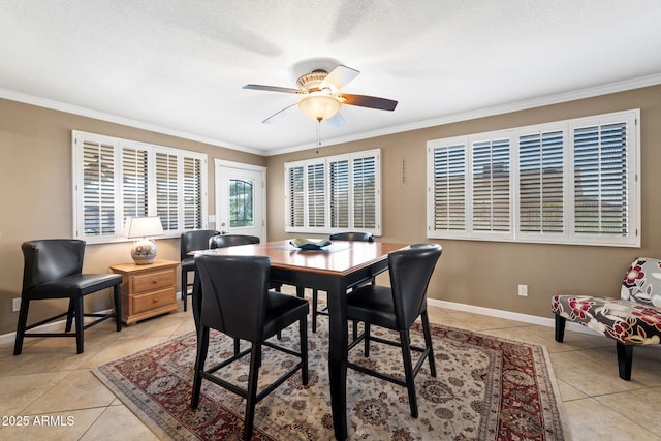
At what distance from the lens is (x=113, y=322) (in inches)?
123

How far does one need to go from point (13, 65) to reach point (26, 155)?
0.94 meters

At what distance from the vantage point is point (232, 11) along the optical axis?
167 centimetres

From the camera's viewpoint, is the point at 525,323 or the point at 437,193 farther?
the point at 437,193

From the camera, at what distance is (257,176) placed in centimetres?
520

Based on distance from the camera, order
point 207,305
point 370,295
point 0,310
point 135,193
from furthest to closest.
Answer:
point 135,193 > point 0,310 > point 370,295 > point 207,305

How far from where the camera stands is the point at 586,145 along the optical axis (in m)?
2.78

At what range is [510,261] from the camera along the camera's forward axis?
3.18 meters

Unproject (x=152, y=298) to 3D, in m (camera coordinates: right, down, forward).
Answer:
(-2.01, 0.89, 3.21)

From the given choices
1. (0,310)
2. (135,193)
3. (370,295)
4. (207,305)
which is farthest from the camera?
(135,193)

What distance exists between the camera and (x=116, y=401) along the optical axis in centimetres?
181

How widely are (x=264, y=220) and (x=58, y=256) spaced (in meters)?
2.96

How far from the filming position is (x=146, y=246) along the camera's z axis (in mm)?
3277

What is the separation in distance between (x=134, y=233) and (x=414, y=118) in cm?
355

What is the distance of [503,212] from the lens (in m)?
3.20

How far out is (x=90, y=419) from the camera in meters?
1.65

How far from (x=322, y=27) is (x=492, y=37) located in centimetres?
115

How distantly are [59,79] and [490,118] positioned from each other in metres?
4.27

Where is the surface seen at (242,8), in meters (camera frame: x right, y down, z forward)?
(-0.51, -1.22, 1.64)

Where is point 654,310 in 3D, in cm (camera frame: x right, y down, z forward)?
(244, 68, 214)

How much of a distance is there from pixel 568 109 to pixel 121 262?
5.23 meters

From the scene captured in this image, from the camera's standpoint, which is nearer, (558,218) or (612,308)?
(612,308)

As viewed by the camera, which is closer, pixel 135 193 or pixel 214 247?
pixel 214 247
